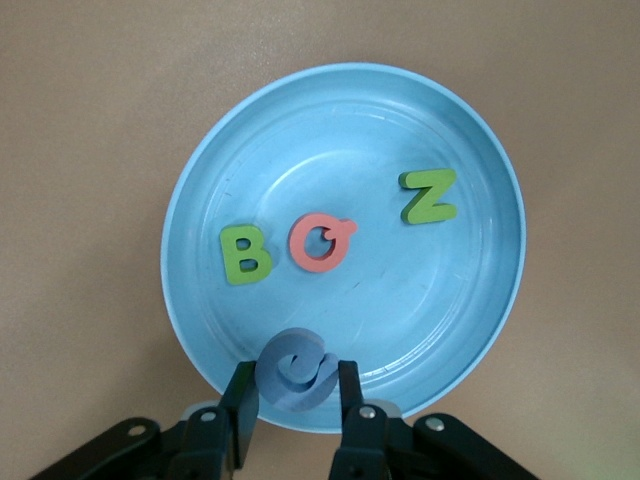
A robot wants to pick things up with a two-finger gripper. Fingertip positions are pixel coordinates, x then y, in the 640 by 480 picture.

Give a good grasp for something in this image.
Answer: [[279, 223], [356, 252]]

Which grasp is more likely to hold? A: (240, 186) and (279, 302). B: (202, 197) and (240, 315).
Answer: A

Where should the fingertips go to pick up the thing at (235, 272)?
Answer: [[238, 205], [250, 296]]

